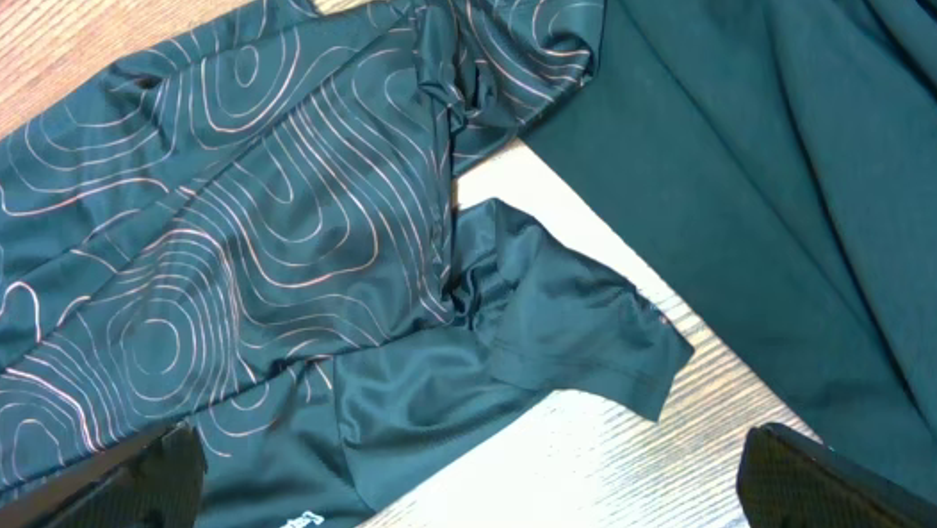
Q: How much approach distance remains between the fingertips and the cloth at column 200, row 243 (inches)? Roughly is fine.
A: 10in in the pointing direction.
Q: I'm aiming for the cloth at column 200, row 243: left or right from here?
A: Should be left.
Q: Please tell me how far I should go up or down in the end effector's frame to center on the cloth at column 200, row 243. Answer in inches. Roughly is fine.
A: Go 3in down.
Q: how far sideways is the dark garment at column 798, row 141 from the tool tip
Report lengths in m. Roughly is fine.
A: Roughly 0.16m right for the dark garment at column 798, row 141.
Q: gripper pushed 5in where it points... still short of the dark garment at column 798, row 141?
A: yep
